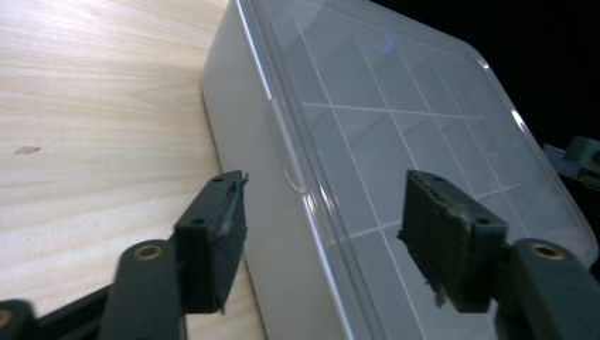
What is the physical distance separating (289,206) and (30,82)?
0.483ft

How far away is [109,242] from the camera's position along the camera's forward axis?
0.477 ft

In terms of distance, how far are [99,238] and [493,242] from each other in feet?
0.519

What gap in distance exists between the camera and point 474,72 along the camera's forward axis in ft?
1.055

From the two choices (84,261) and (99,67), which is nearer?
(84,261)

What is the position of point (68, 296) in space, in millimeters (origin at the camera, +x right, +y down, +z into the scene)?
(-98, 54, 129)

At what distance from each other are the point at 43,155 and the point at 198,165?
74 millimetres

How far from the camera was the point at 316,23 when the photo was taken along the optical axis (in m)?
0.211

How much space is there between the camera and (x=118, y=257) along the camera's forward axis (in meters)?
0.145

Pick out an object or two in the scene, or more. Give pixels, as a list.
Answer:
- clear lid (396, 119)

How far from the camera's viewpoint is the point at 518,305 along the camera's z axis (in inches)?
2.39

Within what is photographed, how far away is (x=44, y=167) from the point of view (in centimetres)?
14.3

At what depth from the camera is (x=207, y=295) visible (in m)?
0.071

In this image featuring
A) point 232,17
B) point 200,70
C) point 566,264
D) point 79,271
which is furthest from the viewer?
point 200,70

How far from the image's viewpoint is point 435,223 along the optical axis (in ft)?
0.267

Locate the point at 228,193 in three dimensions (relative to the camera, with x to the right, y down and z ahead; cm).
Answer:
(-2.0, 0.6, 8.5)

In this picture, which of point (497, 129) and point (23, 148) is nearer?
point (23, 148)

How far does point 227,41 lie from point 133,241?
0.380 ft
